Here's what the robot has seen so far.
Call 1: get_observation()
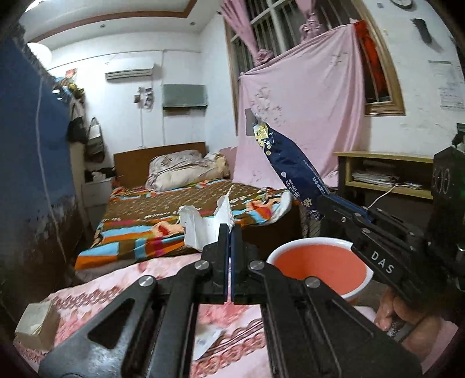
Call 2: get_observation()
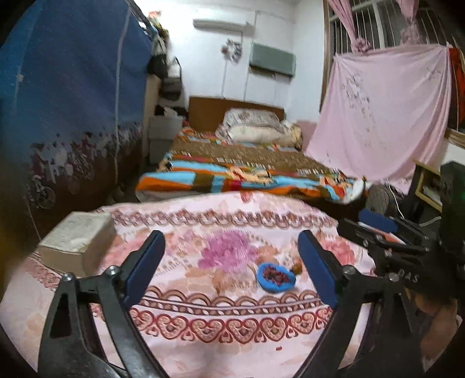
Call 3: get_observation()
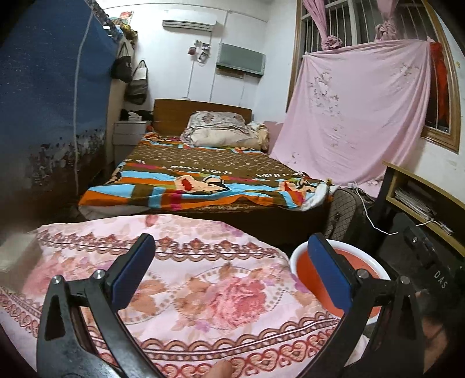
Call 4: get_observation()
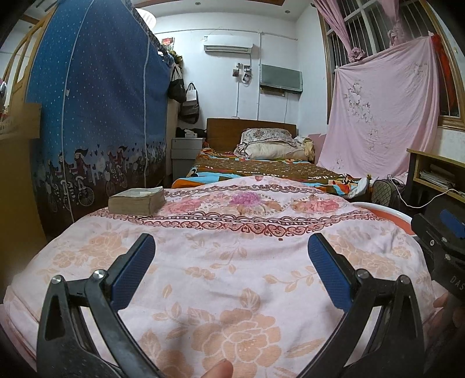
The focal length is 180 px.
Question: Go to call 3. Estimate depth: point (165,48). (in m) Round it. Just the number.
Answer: 1.9

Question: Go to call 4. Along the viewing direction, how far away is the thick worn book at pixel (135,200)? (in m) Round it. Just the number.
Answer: 0.3

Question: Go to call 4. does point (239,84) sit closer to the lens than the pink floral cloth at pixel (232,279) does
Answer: no

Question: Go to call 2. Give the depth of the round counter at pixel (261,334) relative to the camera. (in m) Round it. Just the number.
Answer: 0.1

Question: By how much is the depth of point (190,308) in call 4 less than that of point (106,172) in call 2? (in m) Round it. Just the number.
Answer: 0.8

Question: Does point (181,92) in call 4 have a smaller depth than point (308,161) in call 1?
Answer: no

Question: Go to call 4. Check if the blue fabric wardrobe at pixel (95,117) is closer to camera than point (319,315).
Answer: no

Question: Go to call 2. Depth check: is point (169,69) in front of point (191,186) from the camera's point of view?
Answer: no

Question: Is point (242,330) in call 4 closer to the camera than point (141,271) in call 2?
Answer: no

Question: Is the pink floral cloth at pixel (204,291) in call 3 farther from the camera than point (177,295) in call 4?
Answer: yes

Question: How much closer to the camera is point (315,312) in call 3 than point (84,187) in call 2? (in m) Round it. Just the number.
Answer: 0.5

